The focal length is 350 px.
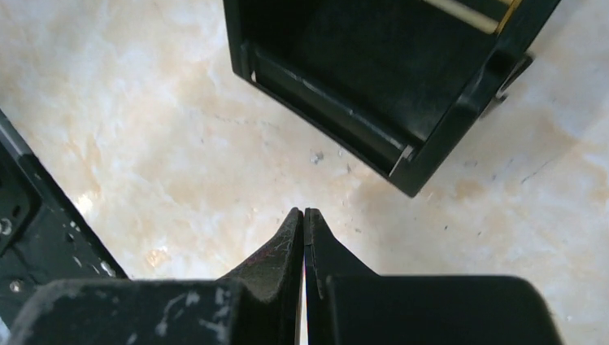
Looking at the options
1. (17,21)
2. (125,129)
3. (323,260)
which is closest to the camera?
(323,260)

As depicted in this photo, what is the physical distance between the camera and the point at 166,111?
25.2 cm

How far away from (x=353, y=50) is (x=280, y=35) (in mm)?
43

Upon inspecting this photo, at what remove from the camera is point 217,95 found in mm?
237

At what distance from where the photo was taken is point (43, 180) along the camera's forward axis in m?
0.29

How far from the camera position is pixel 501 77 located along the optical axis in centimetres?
12.1

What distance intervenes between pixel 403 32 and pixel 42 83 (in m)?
0.29

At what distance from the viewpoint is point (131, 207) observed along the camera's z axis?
0.869ft

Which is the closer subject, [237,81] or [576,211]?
[576,211]

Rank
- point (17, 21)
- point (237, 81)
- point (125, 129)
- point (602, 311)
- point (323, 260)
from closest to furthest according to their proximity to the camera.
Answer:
point (323, 260) < point (602, 311) < point (237, 81) < point (125, 129) < point (17, 21)

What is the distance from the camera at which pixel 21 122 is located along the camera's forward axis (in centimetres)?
30.7

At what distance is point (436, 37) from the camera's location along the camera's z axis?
0.19m

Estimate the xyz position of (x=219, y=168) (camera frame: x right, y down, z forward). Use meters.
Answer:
(-0.057, -0.003, 0.237)

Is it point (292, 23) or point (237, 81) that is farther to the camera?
point (237, 81)

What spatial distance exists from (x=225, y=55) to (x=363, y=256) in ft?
0.51

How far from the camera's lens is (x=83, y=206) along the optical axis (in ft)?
0.92

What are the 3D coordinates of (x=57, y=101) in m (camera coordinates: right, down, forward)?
(-0.203, -0.059, 0.292)

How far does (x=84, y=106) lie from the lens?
0.28 m

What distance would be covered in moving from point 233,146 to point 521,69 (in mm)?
172

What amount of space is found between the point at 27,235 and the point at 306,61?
274mm

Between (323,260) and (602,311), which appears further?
(602,311)

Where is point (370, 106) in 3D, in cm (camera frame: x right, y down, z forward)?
(3.8, -3.8, 20.1)
